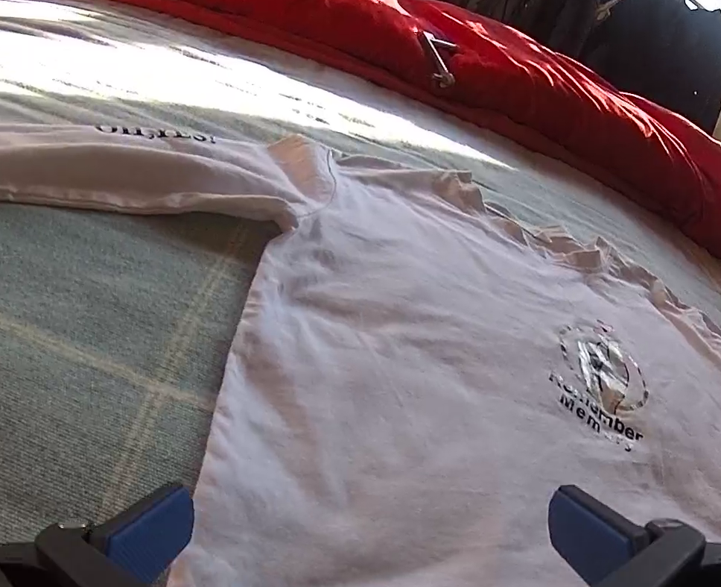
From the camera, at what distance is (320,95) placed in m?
0.611

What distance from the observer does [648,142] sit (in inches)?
32.61

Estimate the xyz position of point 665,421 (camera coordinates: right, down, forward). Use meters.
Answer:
(0.211, 0.083, 0.336)

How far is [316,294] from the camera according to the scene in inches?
11.43

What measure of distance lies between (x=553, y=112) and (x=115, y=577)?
875mm

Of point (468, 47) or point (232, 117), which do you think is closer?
point (232, 117)

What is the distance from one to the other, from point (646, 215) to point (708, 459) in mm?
629

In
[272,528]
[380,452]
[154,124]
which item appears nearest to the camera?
[272,528]

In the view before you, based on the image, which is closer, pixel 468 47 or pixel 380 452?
pixel 380 452

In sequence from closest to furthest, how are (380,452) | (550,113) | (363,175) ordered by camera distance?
(380,452) → (363,175) → (550,113)

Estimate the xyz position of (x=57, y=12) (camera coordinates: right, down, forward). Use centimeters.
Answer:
(-37.4, -36.2, 55.6)

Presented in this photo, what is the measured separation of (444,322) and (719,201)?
865mm

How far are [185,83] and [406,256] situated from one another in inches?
11.71

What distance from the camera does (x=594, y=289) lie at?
46.9 centimetres

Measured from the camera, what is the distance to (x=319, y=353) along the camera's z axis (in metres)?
0.257

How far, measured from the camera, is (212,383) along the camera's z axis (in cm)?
22.0

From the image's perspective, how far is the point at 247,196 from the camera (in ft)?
1.017

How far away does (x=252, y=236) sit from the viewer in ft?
1.042

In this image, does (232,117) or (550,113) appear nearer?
(232,117)

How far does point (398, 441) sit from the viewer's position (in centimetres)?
23.3

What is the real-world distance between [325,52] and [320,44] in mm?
18

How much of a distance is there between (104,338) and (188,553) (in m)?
0.102

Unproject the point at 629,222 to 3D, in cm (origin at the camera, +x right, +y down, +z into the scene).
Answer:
(39.0, -11.2, 74.2)
